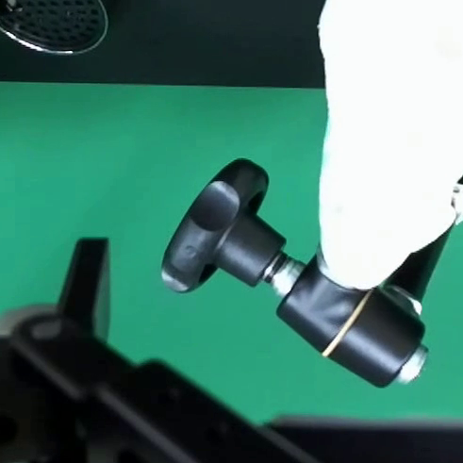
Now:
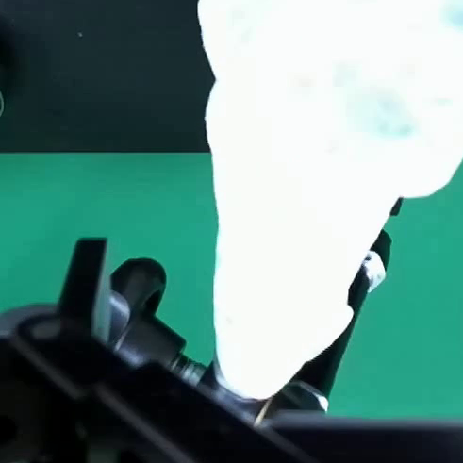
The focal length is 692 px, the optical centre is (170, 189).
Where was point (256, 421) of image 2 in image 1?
[354, 312]
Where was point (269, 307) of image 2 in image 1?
[379, 195]
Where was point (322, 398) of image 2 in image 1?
[416, 302]
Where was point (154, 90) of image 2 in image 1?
[250, 20]
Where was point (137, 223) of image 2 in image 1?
[216, 163]
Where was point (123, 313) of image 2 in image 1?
[233, 203]
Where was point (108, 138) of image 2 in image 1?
[199, 71]
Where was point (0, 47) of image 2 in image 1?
out of view
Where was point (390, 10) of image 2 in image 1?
out of view
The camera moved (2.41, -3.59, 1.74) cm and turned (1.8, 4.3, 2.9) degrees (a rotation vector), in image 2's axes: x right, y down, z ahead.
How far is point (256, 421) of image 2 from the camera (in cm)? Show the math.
In image 1: (354, 312)
Lens distortion: small
Without the rotation = (354, 312) rotated by (-1.8, -4.3, -2.9) degrees = (307, 324)
Parallax in y = 324 - 421 = -97 px
Pixels from centre = 324 - 189 = 135 px
Depth = (focal length * move down - pixels from centre * move ahead) / parallax = (692 * (-3.59) - 135 * 1.74) / (-97) = (-2484.28 - 234.9) / (-97) = -2719.18 / (-97) = 28.0 cm
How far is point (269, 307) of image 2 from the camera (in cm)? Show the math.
In image 1: (379, 195)
Lens distortion: small
Without the rotation = (379, 195) rotated by (-1.8, -4.3, -2.9) degrees = (324, 207)
Parallax in y = 207 - 307 = -100 px
Pixels from centre = 207 - 189 = 18 px
Depth = (focal length * move down - pixels from centre * move ahead) / parallax = (692 * (-3.59) - 18 * 1.74) / (-100) = (-2484.28 - 31.32) / (-100) = -2515.6 / (-100) = 25.2 cm
